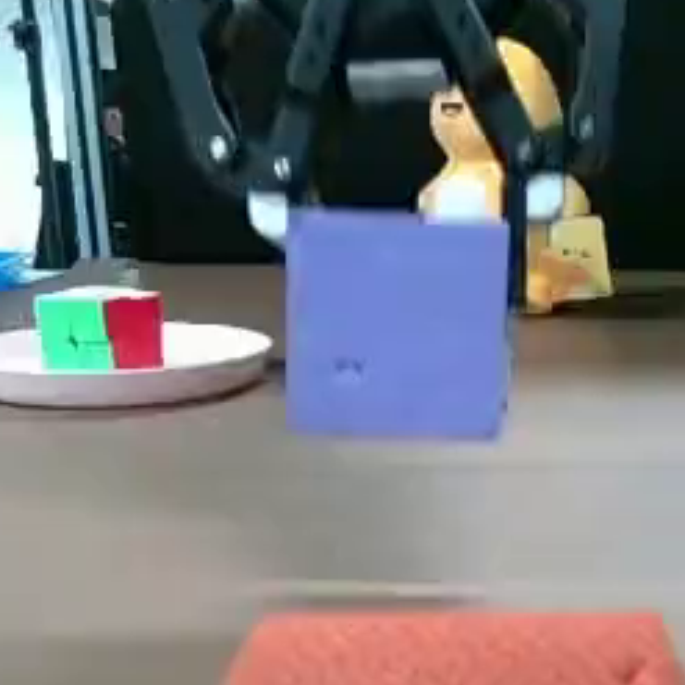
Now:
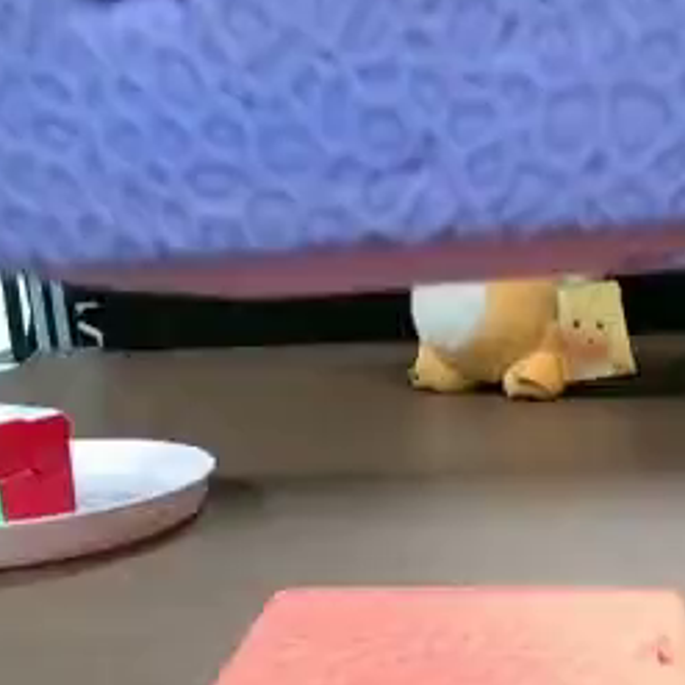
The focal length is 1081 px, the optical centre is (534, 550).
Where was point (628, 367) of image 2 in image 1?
[607, 291]
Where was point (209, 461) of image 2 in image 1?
[266, 341]
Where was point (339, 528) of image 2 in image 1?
hidden
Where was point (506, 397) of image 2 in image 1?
hidden
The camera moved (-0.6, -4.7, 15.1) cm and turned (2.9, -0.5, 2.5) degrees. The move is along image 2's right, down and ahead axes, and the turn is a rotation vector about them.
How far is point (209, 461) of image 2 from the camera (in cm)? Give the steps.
Match in image 1: (266, 341)
Lens distortion: small
Without the rotation = (266, 341) rotated by (-2.9, 0.5, -2.5) degrees = (271, 409)
Disparity in x = 271 - 209 = 62 px
Pixels from centre = 271 - 534 = -263 px
Depth = (focal length × move right - pixels from centre × move ahead) / disparity = (1081 × (-0.6) - (-263) × 15.1) / 62 = (-648.6 - (-3971.3)) / 62 = 3322.7 / 62 = 53.6 cm
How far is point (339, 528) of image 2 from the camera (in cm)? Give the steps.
Match in image 1: hidden, so can't triangulate
Depth by eye ≈ 48.6 cm
